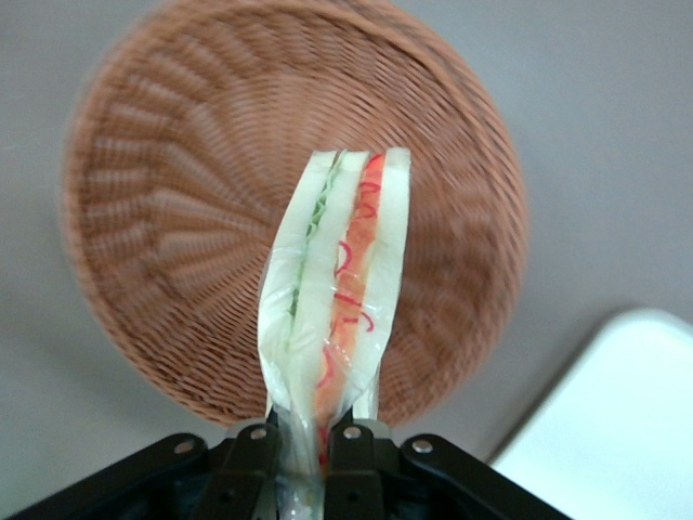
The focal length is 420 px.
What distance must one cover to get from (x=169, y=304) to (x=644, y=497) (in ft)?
1.36

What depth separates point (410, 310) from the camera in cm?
31.0

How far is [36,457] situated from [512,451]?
44.4cm

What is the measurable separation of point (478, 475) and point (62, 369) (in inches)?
15.79

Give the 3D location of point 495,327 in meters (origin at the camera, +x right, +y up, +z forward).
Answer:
(0.090, -0.038, 0.259)

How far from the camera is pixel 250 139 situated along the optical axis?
0.29m

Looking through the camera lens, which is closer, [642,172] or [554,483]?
[642,172]

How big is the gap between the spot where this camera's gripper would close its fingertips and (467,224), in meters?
0.16

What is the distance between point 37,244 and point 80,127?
0.14 m

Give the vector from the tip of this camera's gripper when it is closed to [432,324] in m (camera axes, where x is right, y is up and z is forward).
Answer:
(0.071, 0.011, 0.133)

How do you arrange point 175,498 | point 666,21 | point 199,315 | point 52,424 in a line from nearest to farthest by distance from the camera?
1. point 175,498
2. point 666,21
3. point 199,315
4. point 52,424

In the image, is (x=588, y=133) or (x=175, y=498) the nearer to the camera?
(x=175, y=498)

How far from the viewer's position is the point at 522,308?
312mm

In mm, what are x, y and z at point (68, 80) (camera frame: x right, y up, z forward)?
(-202, 133, 301)

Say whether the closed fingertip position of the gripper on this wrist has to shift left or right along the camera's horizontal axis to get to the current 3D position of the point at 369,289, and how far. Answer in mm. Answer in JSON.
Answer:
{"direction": "right", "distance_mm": 19}

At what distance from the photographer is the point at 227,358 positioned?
330 mm

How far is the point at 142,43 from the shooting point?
0.23 m

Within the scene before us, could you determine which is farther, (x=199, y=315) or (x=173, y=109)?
(x=199, y=315)

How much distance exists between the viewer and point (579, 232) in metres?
0.29

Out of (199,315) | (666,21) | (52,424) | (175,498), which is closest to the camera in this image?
(175,498)

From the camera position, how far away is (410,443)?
110 mm

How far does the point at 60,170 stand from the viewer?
321 millimetres

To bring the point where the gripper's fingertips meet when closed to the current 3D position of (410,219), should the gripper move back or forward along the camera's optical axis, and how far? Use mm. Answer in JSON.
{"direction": "forward", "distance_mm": 127}

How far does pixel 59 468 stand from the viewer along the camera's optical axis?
1.335ft

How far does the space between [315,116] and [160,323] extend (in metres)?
0.19

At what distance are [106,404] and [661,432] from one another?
468 mm

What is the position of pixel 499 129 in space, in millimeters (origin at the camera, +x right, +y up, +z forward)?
(81, 73, 224)
